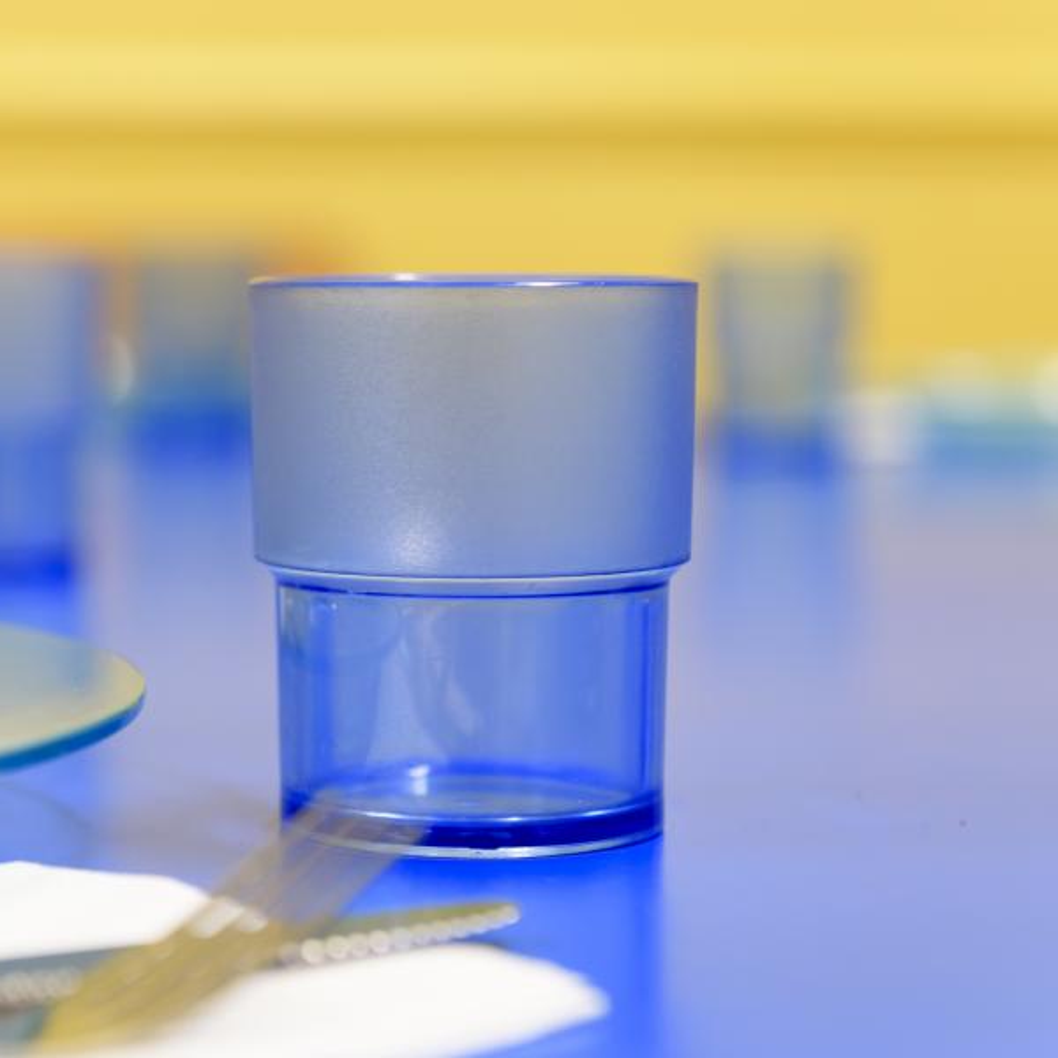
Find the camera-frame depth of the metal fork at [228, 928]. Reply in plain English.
Roughly 58.2 centimetres.
